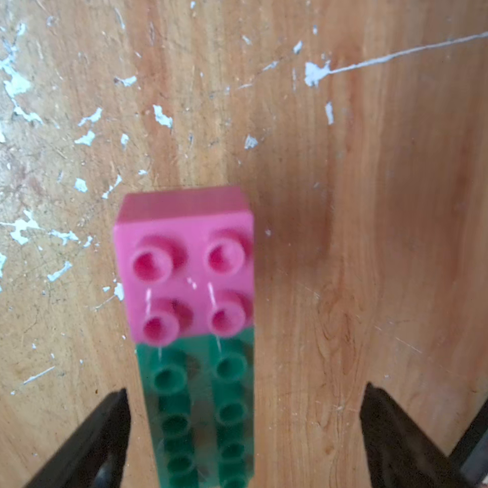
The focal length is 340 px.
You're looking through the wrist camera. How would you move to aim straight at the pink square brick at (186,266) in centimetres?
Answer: 1.5 left, 4.2 up
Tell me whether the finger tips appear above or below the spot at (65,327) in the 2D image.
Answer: below
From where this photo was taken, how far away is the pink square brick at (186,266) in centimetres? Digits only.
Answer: 8.1
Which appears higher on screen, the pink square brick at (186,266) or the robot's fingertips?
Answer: the pink square brick at (186,266)
